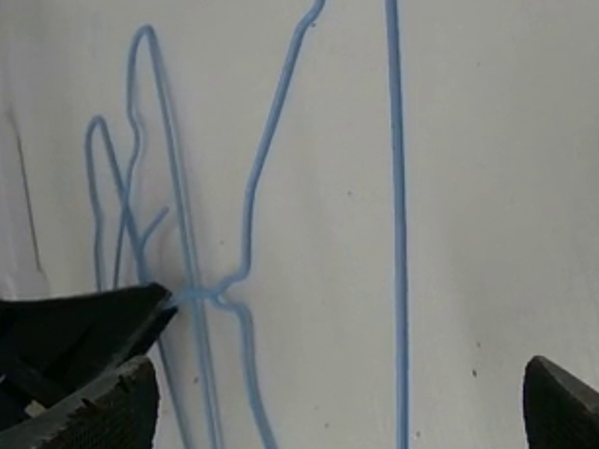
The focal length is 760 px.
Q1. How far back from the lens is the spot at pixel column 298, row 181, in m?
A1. 0.351 meters.

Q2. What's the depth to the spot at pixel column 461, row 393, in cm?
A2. 26.7 centimeters.

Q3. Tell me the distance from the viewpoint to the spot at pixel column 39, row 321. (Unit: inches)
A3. 16.1 inches.

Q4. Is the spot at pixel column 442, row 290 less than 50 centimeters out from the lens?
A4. Yes.

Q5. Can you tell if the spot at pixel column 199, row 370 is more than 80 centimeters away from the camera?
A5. No.

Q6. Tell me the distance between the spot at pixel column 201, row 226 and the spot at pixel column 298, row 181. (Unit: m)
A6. 0.098 meters.

